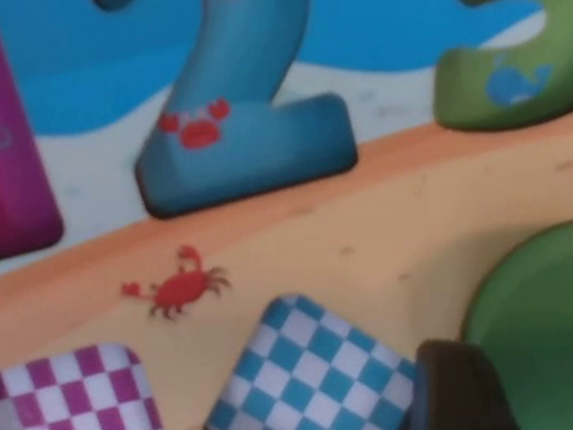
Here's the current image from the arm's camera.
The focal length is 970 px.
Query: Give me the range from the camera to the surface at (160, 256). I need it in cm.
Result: 12.2
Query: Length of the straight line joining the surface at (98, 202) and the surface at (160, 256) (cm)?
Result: 1.0
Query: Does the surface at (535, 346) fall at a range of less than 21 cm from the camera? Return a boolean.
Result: true
